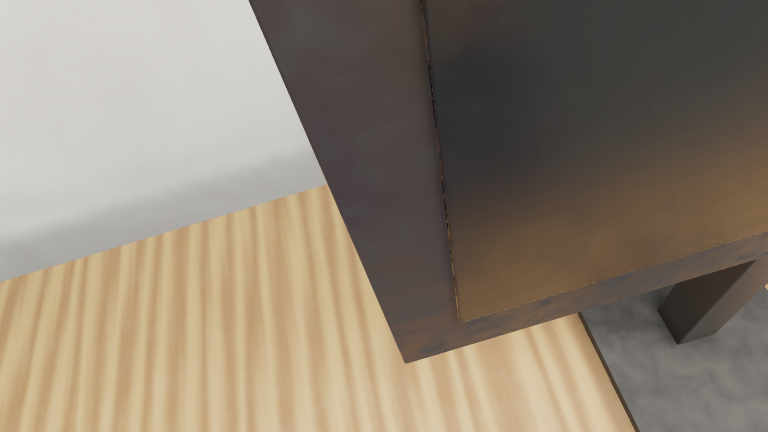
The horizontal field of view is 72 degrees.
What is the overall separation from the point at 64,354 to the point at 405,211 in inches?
37.09

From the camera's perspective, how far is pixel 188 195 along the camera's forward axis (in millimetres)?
1498

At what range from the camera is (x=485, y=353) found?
856 millimetres

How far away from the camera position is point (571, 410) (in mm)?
790

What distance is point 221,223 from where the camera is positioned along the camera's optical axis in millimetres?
1086

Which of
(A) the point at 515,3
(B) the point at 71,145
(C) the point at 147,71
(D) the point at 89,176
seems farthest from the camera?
(D) the point at 89,176

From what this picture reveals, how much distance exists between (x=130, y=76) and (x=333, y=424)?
85.0 cm

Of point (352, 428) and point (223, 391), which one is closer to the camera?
point (352, 428)

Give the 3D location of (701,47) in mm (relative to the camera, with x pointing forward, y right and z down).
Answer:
(249, 150, -80)

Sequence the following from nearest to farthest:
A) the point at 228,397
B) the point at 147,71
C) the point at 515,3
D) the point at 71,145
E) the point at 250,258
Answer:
1. the point at 515,3
2. the point at 228,397
3. the point at 250,258
4. the point at 147,71
5. the point at 71,145

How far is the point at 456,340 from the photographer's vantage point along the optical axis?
51.1 cm

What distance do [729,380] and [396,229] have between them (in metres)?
0.694

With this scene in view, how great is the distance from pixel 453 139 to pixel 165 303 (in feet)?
2.935

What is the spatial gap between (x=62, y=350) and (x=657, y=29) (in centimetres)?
109.6

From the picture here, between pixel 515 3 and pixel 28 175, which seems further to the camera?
pixel 28 175

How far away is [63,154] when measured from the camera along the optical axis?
4.183 feet

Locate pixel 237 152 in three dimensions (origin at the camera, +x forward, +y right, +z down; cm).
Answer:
(140.9, -39.2, -17.0)

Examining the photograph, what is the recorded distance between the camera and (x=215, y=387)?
0.899 m

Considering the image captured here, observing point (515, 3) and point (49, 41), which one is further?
point (49, 41)

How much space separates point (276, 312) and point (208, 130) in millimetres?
589

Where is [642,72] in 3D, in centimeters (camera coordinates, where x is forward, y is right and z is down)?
(25.3, 12.4, -6.9)

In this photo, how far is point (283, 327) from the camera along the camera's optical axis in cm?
93.8

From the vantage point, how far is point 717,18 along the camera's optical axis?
0.236 metres
